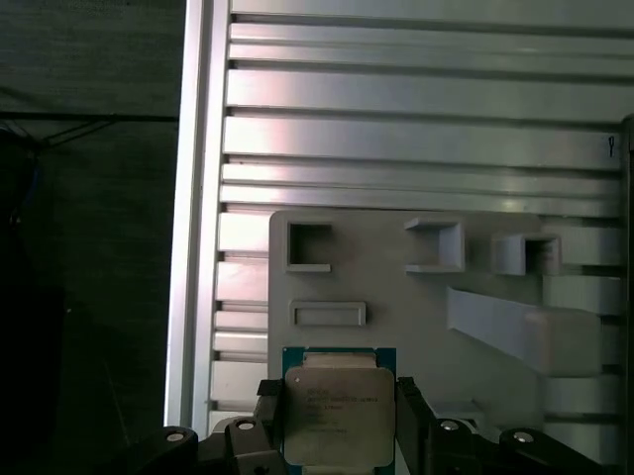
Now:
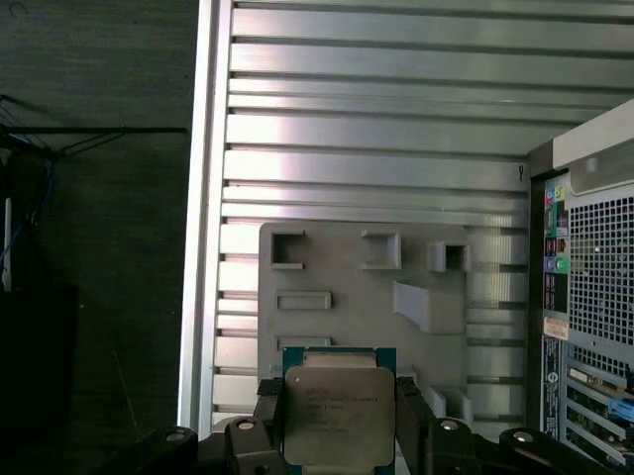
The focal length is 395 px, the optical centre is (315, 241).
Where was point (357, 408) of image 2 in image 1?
moved
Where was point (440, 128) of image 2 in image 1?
[505, 87]
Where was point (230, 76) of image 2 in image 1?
[231, 20]
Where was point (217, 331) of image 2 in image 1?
[214, 353]
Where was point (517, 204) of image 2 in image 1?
[608, 186]
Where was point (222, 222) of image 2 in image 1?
[220, 209]
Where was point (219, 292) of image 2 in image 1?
[216, 302]
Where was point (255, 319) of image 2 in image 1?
[264, 337]
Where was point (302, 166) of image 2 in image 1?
[324, 138]
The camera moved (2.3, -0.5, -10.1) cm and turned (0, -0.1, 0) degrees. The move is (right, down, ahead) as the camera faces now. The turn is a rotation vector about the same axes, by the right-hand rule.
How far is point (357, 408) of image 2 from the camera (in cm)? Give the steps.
In image 1: it moved, so can't triangulate
Depth ≈ 15.0 cm
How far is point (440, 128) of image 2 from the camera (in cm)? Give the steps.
In image 1: (505, 87)
Lens distortion: small
Corrected for the turn = (505, 87) rotated by (0, 0.1, 0) degrees = (506, 87)
Disparity in x = 506 - 440 = 66 px
Pixels from centre = 506 - 315 = 191 px
Depth = (focal length × move right - pixels from centre × move ahead) / disparity = (395 × 2.3 - 191 × (-10.1)) / 66 = (908.5 - (-1929.1)) / 66 = 2837.6 / 66 = 43.0 cm
